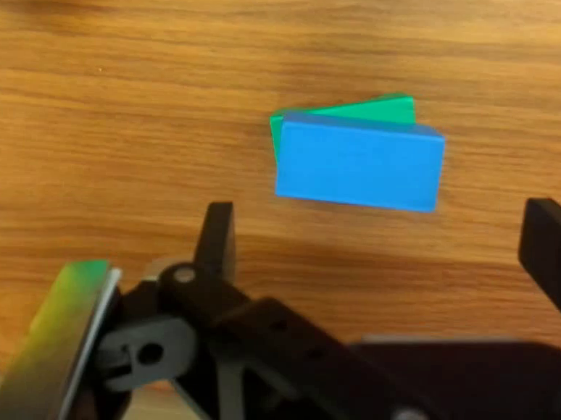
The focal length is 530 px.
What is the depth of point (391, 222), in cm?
25.9
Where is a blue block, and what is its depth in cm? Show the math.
Position in the image: (360, 162)
Opposite edges: (279, 153), (440, 170)
Span in the image = √((440 − 279)² + (170 − 153)²) = 162 px
Physical span ≈ 6.2 cm
Depth = focal length × physical span / span in the image = 530 × 6.2 / 162 = 20.3 cm
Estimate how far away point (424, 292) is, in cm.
26.5
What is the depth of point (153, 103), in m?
0.256
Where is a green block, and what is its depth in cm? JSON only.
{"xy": [389, 109], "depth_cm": 23.3}
